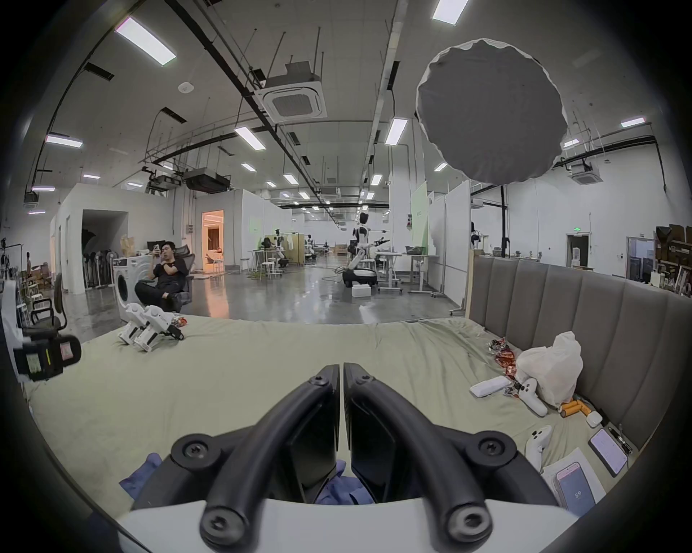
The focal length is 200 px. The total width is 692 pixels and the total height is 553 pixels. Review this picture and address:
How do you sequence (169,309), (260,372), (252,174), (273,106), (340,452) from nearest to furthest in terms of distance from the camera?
(340,452) < (260,372) < (169,309) < (273,106) < (252,174)

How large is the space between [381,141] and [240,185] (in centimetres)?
516.8

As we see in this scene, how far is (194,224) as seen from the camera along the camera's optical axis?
6.027 m

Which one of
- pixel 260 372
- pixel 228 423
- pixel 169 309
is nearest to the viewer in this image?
pixel 228 423

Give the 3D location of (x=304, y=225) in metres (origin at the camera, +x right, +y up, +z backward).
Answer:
(-1.453, 1.791, -6.927)

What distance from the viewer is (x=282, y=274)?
5.803 m

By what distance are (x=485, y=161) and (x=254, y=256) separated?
6.761 meters

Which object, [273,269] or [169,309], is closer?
[169,309]

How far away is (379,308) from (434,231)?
2.002m

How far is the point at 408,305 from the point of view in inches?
117.55

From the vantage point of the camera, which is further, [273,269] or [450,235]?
[273,269]

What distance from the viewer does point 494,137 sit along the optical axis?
704 millimetres

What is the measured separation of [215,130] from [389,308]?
5908 millimetres

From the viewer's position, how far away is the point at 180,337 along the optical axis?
0.714 m

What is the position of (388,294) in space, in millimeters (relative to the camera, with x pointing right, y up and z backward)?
(760, -317, -3646)

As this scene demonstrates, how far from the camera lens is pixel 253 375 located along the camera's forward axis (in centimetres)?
55.4

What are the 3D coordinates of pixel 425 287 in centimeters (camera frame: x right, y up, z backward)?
(162.2, -21.9, -398.2)

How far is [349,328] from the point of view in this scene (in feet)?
3.146

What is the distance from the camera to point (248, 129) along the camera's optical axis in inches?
127.68

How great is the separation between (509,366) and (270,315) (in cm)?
259.7

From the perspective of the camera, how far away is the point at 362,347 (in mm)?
767

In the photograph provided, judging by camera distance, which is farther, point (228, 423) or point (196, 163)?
point (196, 163)

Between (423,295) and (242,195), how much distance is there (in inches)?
248.61
